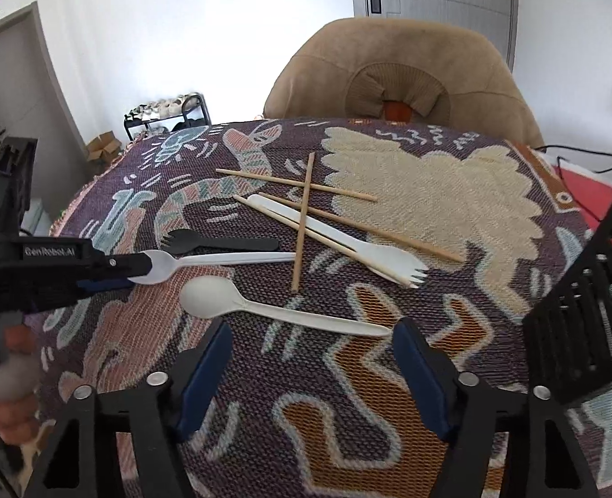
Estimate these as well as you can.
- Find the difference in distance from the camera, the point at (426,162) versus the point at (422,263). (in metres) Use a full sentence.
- Behind the point at (422,263), at a greater camera distance, sits the point at (426,162), by 0.09 meters.
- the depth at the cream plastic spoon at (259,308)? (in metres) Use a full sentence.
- From the viewpoint of this photo, the cream plastic spoon at (259,308) is 0.19 meters away.
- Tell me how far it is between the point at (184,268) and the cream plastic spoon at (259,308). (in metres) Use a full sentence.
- The straight-line distance between the point at (184,268) and the cream plastic spoon at (259,308) is 0.08 meters.
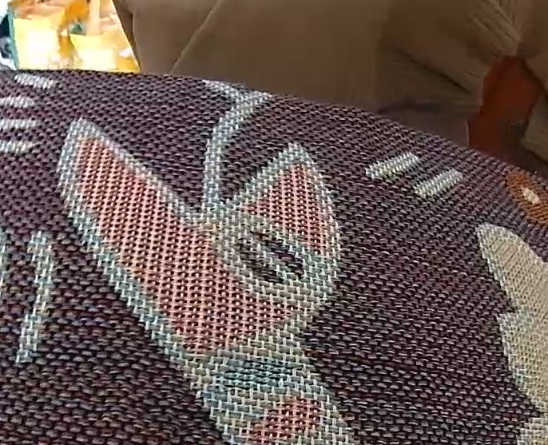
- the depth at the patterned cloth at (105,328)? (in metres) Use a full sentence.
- From the viewpoint of this photo, the patterned cloth at (105,328) is 0.13 meters away.
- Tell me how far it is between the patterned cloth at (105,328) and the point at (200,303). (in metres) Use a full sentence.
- The straight-line distance between the patterned cloth at (105,328) and the point at (200,303) is 0.03 meters.
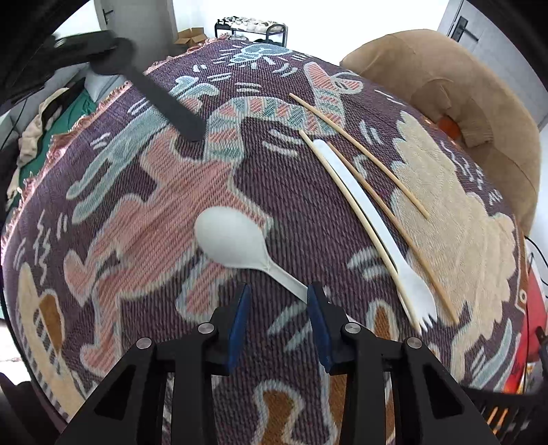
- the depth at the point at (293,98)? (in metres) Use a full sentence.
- From the viewpoint of this photo, the point at (293,98) is 0.19 meters away.
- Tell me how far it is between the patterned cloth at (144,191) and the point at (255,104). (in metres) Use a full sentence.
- The straight-line distance between the patterned cloth at (144,191) and the point at (255,104) is 0.14 meters.
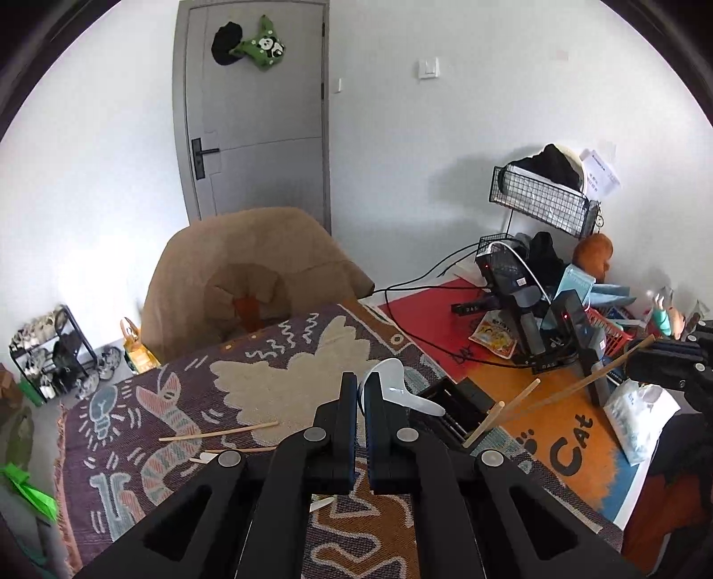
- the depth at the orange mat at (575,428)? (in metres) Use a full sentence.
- From the viewpoint of this photo, the orange mat at (575,428) is 0.31 meters away.
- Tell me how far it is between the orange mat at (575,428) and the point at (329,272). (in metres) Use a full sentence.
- The straight-line distance between the orange mat at (575,428) and the point at (329,272) is 0.57 meters.
